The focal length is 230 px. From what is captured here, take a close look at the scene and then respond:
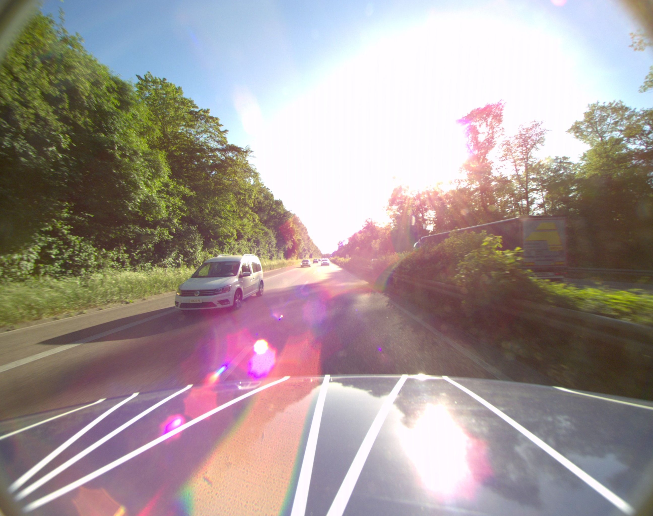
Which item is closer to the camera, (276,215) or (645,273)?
(645,273)

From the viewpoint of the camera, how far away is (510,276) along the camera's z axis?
4.14 metres

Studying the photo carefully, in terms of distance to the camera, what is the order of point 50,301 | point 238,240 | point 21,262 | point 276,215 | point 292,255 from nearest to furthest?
point 50,301 < point 21,262 < point 238,240 < point 276,215 < point 292,255

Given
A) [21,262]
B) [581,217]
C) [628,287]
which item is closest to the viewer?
[21,262]

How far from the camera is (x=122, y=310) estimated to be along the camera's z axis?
850cm

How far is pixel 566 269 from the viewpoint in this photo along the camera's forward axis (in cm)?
1110

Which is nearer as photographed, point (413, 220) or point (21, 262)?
point (21, 262)

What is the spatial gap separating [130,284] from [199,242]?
12.0 metres

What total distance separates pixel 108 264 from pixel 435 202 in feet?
204

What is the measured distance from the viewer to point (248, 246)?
3545 cm

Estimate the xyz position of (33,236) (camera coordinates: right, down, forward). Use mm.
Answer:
(-10578, -856, 8232)

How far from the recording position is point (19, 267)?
902 cm

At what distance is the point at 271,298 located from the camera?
9809mm

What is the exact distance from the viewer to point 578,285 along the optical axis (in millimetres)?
11269

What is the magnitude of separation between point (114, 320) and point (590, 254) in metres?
19.7

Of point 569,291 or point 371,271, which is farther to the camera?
point 371,271

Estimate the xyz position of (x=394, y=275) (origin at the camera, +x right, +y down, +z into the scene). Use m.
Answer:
(3.49, 0.76, 12.02)

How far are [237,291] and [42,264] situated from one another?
944 cm

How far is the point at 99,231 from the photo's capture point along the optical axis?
12.2 meters

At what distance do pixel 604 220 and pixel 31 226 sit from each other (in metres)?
23.9

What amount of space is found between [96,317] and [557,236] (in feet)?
62.9

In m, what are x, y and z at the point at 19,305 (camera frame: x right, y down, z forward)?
(-8.50, 1.24, 6.32)

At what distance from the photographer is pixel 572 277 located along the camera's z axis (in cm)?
1137
